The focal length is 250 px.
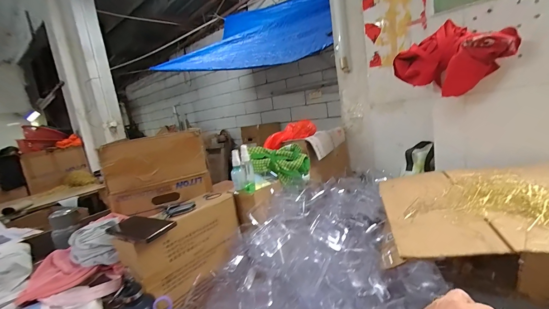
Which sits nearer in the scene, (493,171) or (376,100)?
(493,171)

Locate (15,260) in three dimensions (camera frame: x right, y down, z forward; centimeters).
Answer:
(-80.4, 33.0, 78.3)

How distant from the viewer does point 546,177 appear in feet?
2.06

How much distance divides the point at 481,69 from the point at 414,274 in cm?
56.4

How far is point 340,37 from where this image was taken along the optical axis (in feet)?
3.58

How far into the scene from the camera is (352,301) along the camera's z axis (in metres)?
0.53

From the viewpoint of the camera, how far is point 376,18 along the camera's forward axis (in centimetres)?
101.0

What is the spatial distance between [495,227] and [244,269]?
525 millimetres

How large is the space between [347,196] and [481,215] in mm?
340

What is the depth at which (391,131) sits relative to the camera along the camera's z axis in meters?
1.05

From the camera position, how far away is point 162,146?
2.761 ft

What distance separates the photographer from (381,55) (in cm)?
102.3

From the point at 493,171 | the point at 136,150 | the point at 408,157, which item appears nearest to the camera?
the point at 493,171

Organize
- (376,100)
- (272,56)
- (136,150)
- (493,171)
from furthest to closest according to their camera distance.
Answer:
(272,56) → (376,100) → (136,150) → (493,171)

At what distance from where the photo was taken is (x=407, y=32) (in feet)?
3.12

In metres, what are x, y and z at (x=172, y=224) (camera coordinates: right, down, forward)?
(-0.227, 0.155, 0.563)

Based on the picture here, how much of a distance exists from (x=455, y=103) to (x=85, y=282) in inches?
45.19

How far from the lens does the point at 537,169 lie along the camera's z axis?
67.1 cm

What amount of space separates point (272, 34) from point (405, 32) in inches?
77.18

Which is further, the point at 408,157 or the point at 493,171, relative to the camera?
the point at 408,157

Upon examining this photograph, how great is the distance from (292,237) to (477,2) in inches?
33.26

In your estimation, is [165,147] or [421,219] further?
[165,147]

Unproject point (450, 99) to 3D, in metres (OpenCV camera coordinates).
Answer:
(0.564, -0.177, 0.811)
